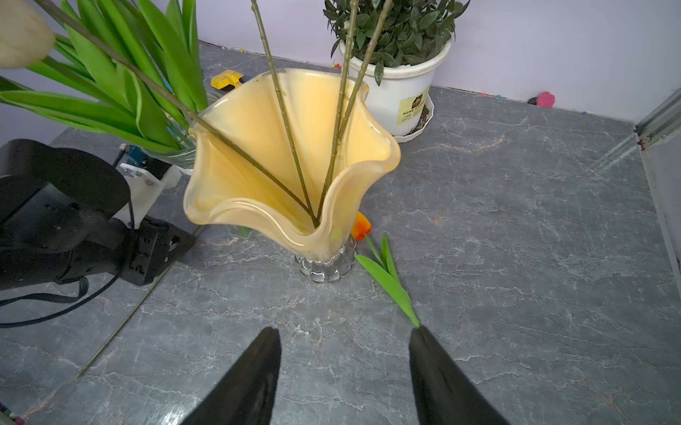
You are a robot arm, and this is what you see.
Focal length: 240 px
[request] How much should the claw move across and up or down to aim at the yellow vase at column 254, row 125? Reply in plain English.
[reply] That's 7.5 centimetres left and 5.5 centimetres up.
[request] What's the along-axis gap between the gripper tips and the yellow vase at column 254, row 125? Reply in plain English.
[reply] About 14.5 centimetres, forward only.
